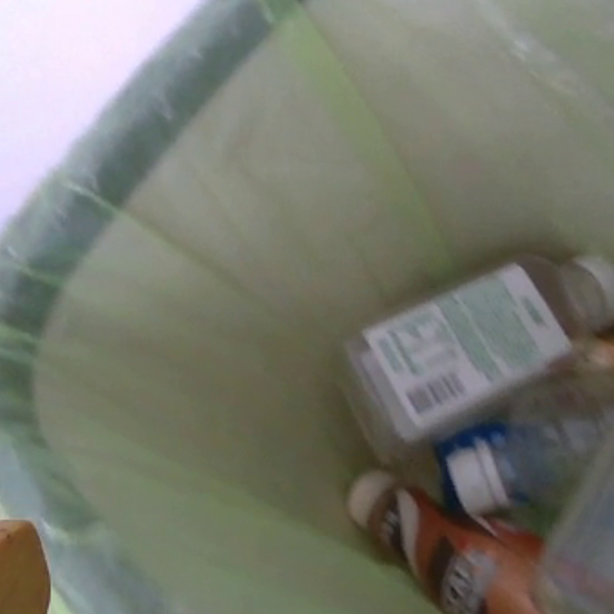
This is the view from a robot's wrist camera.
The distance separating the crinkled green bag @ (272, 232) from the fingertips is 22.7 centimeters.
